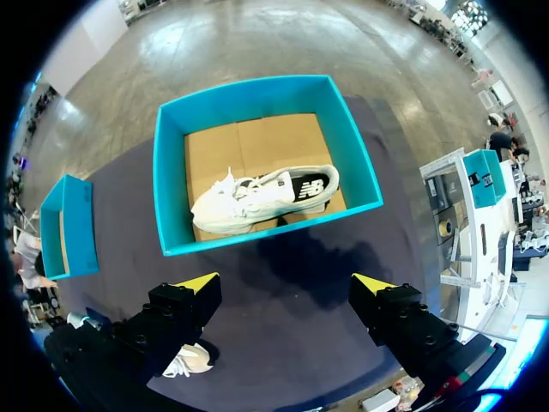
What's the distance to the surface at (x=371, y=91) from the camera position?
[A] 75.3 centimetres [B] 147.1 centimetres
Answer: [B]
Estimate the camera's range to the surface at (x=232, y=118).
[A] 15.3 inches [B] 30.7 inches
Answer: [A]
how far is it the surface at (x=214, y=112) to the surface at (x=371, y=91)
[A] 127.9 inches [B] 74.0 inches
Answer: [B]
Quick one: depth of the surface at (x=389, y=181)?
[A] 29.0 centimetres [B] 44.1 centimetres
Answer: [B]
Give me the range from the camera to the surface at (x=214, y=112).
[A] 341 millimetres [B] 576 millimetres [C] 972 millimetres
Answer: [A]
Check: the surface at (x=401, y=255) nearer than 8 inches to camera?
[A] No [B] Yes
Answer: [A]
